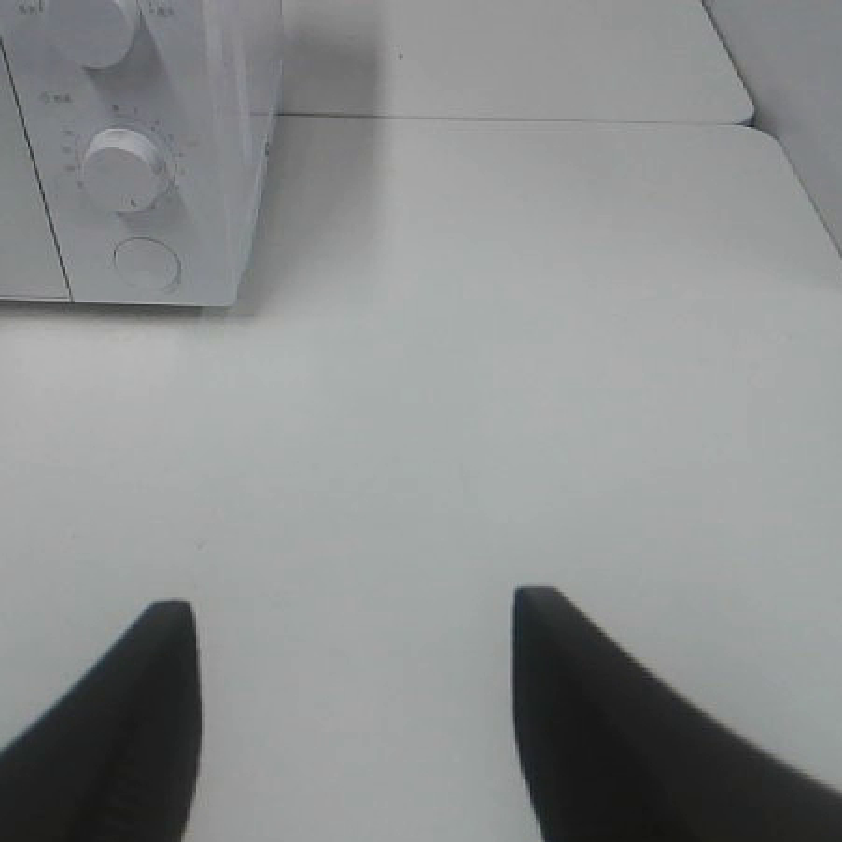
If a pan meant to centre the dial at pixel 92,32 went the wrong way, which edge of the view would the dial at pixel 92,32 drift toward, left or right?
A: right
B: left
Answer: B
If you stood beside the camera facing the same way as the lens, which side is the round button at pixel 146,262 on, left or right?
A: right
B: left
Answer: B
Would a sideways shift to the camera's right take the gripper away from or toward the round button at pixel 146,262?
A: away from
B: toward
Answer: A
